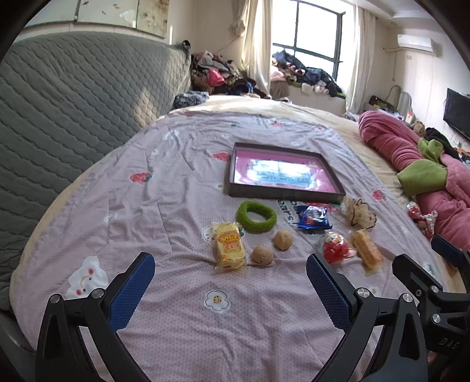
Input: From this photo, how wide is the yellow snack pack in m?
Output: 0.040m.
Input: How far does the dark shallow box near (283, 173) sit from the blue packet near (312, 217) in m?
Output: 0.194m.
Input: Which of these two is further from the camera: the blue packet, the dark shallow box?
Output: The dark shallow box.
